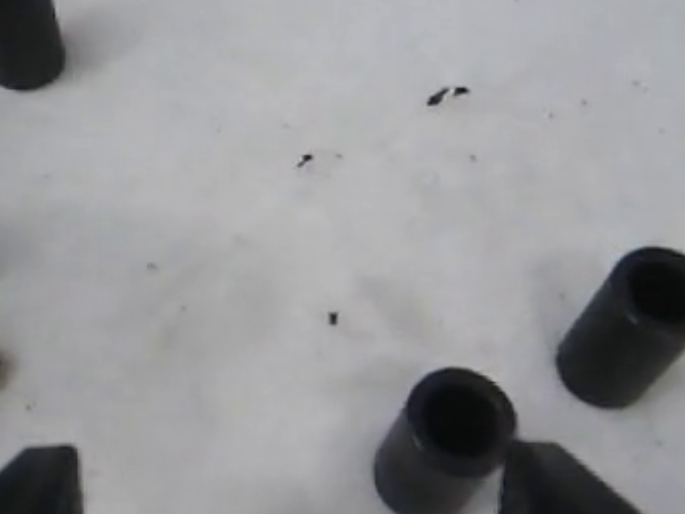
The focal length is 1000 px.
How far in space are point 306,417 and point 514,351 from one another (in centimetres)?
4.5

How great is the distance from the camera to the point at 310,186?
0.729 ft

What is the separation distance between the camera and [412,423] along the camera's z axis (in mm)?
164

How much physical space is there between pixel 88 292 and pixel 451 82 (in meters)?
0.099

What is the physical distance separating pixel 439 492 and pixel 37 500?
88 mm

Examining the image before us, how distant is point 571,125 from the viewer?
238mm

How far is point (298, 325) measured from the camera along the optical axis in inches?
8.11

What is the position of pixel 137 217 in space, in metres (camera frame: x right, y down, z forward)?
(-0.044, -0.009, 0.214)

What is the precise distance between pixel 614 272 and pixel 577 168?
0.052 meters

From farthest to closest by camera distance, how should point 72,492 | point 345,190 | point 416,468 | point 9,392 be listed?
1. point 345,190
2. point 9,392
3. point 416,468
4. point 72,492

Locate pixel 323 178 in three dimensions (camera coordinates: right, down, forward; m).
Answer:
(-0.004, -0.017, 0.223)

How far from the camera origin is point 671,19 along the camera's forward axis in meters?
0.256

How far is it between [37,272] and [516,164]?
108mm

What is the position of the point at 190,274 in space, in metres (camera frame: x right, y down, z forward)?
(-0.032, 0.004, 0.209)

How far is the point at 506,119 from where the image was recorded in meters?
0.237

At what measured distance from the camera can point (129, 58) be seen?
0.765 ft

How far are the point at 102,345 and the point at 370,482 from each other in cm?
5.9

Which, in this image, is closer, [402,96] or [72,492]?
[72,492]

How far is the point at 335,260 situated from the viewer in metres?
0.214

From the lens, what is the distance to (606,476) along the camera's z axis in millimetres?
199

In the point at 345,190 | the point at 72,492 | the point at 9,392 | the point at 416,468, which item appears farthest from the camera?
the point at 345,190

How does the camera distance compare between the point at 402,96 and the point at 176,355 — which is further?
the point at 402,96

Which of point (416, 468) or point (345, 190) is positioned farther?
point (345, 190)
